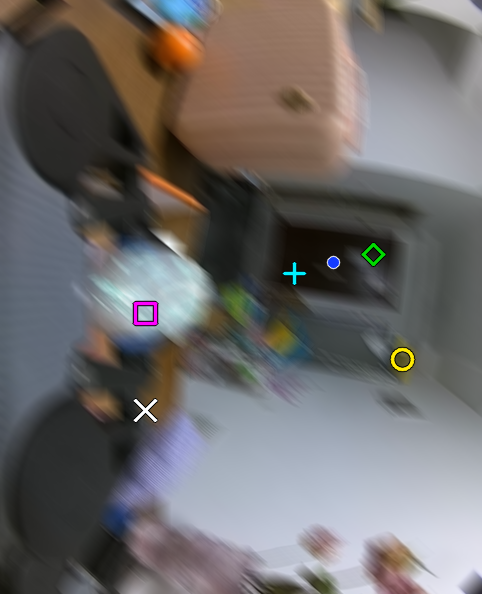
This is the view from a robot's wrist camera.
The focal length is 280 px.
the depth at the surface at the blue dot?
441 cm from the camera.

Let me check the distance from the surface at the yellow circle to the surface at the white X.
That's roughly 304 cm.

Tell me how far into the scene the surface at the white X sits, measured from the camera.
About 37 cm.

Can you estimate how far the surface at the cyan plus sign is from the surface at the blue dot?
Around 68 cm, point to point.

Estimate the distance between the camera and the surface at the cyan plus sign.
It's 463 cm away.

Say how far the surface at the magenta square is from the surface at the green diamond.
I get 475 cm.

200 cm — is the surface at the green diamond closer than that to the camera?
no

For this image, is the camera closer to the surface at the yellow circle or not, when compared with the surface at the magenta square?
no

